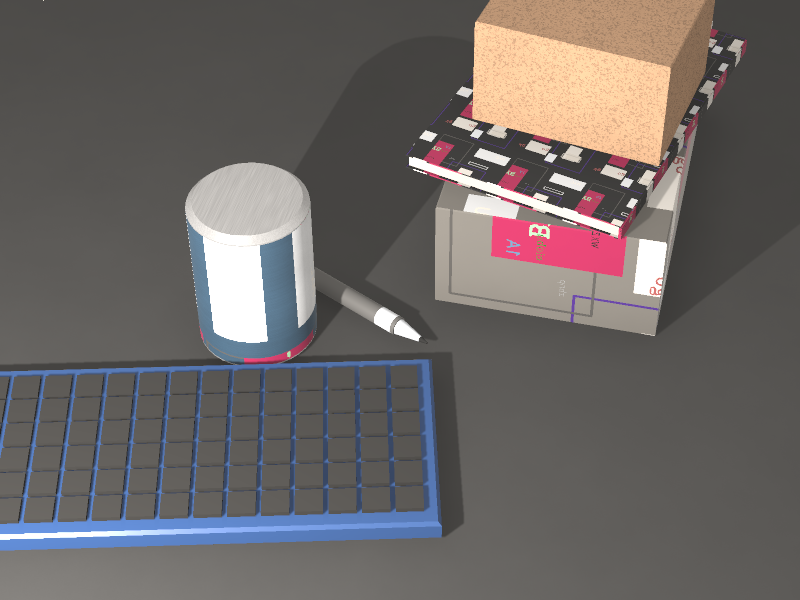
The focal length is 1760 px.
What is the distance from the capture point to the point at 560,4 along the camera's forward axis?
1085 mm

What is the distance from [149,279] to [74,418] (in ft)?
0.461

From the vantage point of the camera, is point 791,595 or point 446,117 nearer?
point 791,595

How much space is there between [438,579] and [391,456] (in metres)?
0.083

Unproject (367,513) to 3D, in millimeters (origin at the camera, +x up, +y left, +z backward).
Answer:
(-120, 18, -994)

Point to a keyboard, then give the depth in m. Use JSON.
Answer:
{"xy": [218, 455], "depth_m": 1.021}

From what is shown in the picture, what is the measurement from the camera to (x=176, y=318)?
1127mm

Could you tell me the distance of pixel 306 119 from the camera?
1.272 metres

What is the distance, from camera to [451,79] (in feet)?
4.279

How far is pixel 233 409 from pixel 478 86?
0.836 feet

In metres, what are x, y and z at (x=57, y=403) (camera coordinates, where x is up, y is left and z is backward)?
(-0.062, 0.204, -1.052)

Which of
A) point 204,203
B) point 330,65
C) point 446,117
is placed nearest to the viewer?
point 204,203

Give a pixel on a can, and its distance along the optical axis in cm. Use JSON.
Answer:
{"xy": [252, 263], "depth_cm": 102.9}

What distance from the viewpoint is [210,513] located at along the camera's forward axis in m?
0.991

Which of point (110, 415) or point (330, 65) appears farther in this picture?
point (330, 65)

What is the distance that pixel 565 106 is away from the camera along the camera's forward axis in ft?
3.570

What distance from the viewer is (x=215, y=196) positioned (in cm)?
104.4

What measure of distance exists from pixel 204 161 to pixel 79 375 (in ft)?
0.754

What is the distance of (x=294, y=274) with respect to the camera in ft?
3.447
